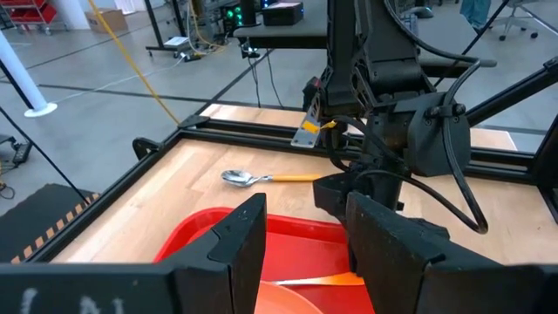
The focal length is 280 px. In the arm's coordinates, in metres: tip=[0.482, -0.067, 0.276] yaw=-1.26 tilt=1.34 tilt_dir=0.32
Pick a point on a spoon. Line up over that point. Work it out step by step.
Spoon: at (270, 178)
Going straight down, the gripper lands: below the picture
Offset right in the picture ≈ -0.044 m
Offset up in the picture ≈ 0.352 m
Picture right, in the arm's axes = (cos(yaw), sin(yaw)) = (cos(-1.26), sin(-1.26)) = (0.306, -0.952)
Picture up, in the arm's axes = (-sin(yaw), cos(yaw)) = (0.952, 0.306)
Move = offset right * picture right + offset up * picture up = -0.044 * (0.306, -0.952) + 0.352 * (0.952, 0.306) = (0.322, 0.150) m
Goal = tip + move = (0.482, -0.067) + (0.322, 0.150) = (0.804, 0.083) m
Distance to move = sqrt(0.322^2 + 0.150^2) = 0.355 m
Already lined up (within 0.02 m)? 0.355 >= 0.02, so no
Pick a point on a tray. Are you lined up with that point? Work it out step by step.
Tray: at (186, 231)
Going straight down, the gripper lands: below the picture
Offset right in the picture ≈ -0.174 m
Offset up in the picture ≈ 0.228 m
Picture right, in the arm's axes = (cos(yaw), sin(yaw)) = (cos(-1.26), sin(-1.26)) = (0.306, -0.952)
Picture up, in the arm's axes = (-sin(yaw), cos(yaw)) = (0.952, 0.306)
Move = offset right * picture right + offset up * picture up = -0.174 * (0.306, -0.952) + 0.228 * (0.952, 0.306) = (0.164, 0.235) m
Goal = tip + move = (0.482, -0.067) + (0.164, 0.235) = (0.646, 0.168) m
Distance to move = sqrt(0.164^2 + 0.235^2) = 0.287 m
Lined up (within 0.02 m)? 0.287 >= 0.02, so no
